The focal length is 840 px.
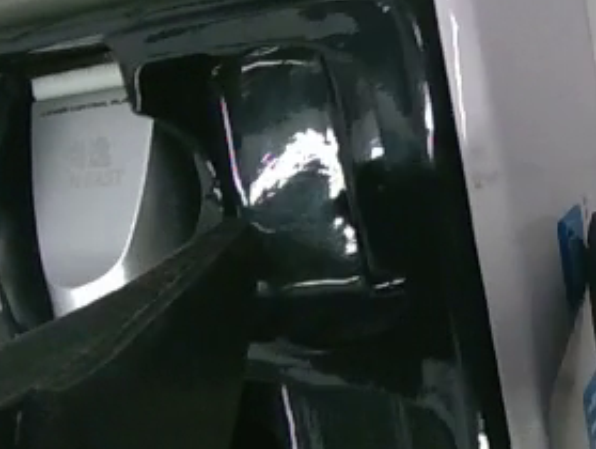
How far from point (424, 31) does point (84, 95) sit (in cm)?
8.4

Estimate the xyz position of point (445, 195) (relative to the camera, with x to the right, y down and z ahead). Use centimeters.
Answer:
(2.3, -0.4, 12.8)

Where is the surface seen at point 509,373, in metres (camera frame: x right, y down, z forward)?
(0.031, 0.022, 0.124)

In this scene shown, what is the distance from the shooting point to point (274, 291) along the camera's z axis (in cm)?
15.6

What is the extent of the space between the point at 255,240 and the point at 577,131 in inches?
2.42

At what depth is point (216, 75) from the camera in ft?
0.51

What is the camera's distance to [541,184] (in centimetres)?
12.9

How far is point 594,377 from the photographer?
13.9cm

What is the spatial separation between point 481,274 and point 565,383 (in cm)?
2.3

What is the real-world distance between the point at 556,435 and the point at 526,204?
0.04 meters

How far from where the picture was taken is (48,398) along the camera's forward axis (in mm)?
81

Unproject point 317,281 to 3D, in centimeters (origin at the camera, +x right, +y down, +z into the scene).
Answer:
(0.4, 1.0, 15.0)

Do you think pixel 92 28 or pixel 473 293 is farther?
pixel 92 28

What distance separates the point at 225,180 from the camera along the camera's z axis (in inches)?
6.24

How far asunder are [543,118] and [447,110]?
0.02 metres

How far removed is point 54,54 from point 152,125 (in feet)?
0.09

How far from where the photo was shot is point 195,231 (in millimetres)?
168

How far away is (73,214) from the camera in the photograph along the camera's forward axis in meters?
0.19

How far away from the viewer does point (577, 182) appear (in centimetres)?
14.5
